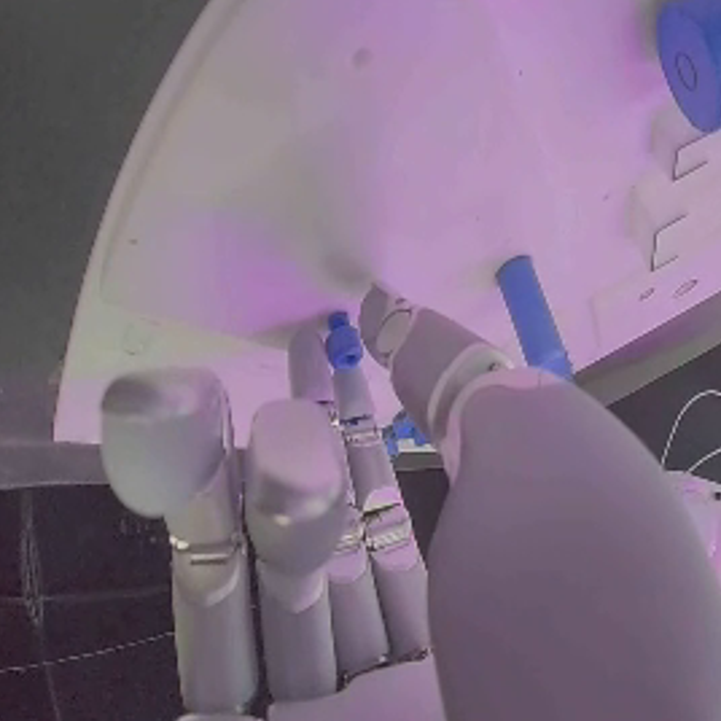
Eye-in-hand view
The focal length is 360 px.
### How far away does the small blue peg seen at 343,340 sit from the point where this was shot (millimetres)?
The camera is 141 millimetres from the small blue peg seen at 343,340.

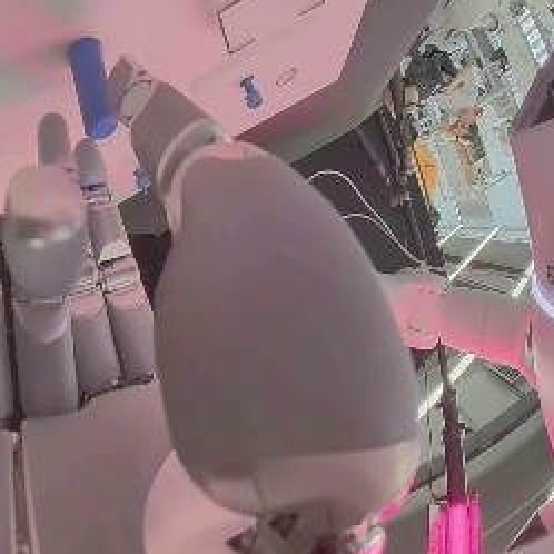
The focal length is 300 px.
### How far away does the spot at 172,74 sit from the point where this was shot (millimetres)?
The camera is 175 millimetres from the spot at 172,74.

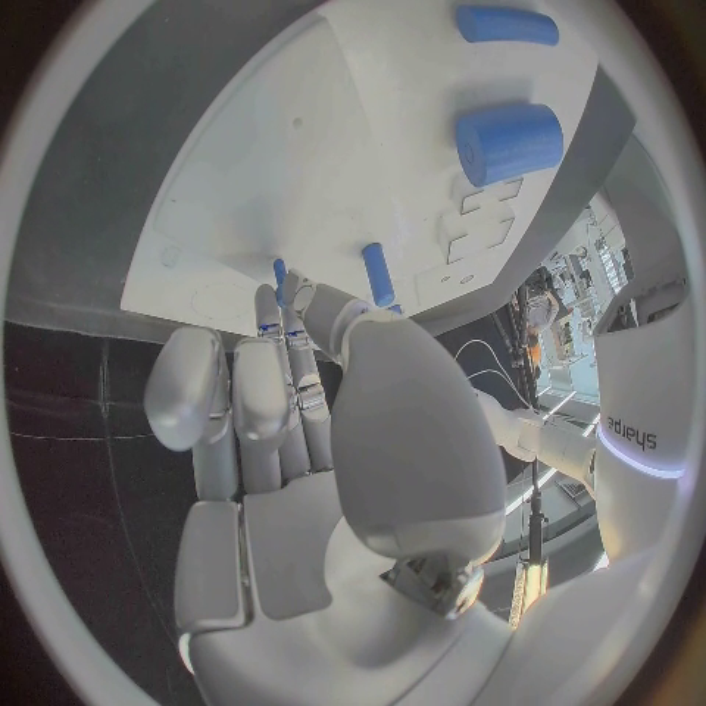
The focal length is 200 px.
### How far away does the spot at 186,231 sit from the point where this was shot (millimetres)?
The camera is 92 millimetres from the spot at 186,231.

